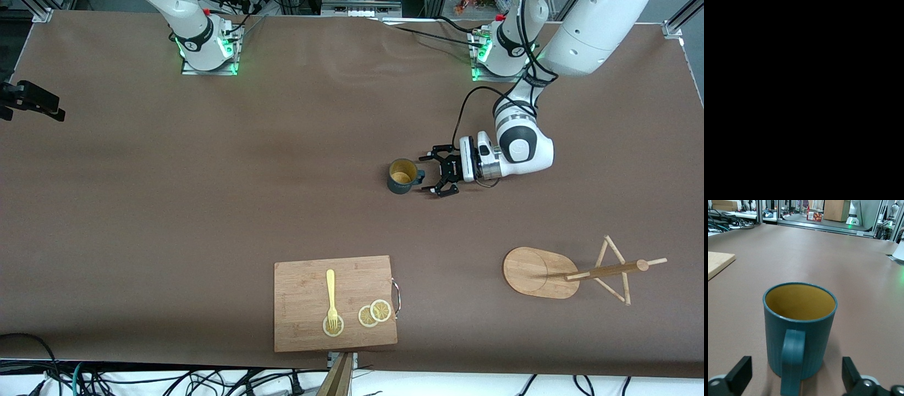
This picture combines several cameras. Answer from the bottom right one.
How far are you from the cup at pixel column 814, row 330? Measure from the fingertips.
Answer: 3.9 centimetres.
